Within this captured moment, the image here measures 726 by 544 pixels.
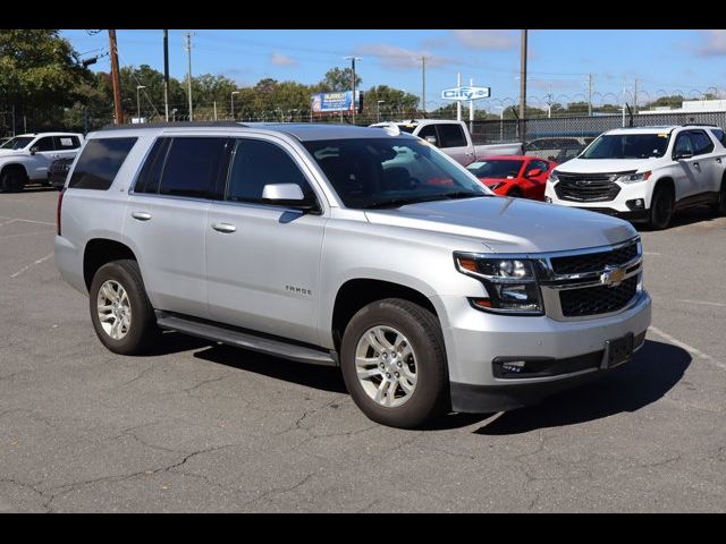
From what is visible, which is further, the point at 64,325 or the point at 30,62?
the point at 30,62

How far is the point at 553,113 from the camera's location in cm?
5500

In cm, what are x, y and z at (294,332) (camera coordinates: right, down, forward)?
(-45, 40, 581)

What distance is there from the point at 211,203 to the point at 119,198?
3.63 ft

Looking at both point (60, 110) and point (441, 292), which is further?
point (60, 110)

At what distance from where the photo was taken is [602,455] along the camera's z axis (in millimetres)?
4852

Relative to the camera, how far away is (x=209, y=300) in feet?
20.7

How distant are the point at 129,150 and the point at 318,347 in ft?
8.65

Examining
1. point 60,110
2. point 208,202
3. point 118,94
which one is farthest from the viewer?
point 60,110

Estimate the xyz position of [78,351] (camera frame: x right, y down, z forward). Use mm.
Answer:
(-2404, 677, 7426)

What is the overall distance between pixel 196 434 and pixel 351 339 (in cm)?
110

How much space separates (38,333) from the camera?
813 cm

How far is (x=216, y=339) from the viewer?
6262mm

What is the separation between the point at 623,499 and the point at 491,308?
4.02 feet

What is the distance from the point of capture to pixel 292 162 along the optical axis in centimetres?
602

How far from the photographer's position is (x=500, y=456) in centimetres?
489

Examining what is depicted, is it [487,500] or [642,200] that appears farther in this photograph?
[642,200]

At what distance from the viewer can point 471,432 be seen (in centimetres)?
529

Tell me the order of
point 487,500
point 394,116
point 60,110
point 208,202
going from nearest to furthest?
point 487,500 → point 208,202 → point 394,116 → point 60,110

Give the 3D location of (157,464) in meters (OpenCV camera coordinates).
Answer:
(-1.13, 1.06, 4.82)

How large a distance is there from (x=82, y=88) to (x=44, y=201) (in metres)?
19.5

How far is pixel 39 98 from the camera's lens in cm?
3794

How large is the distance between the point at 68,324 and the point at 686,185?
11740 mm
